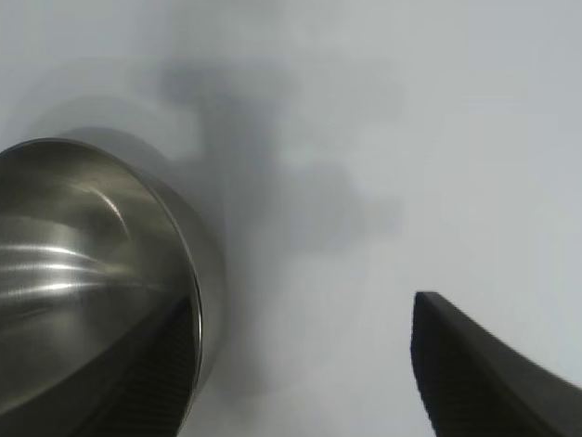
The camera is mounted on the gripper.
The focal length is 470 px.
depth of point [252, 426]
[cm]
31.0 centimeters
Tell me how far into the scene point [253, 331] sits, measured from the camera. [cm]
31.2 centimeters
what is distance of point [58, 335] to the camera
[cm]
33.4 centimeters
depth of point [302, 404]
[cm]
30.0 centimeters
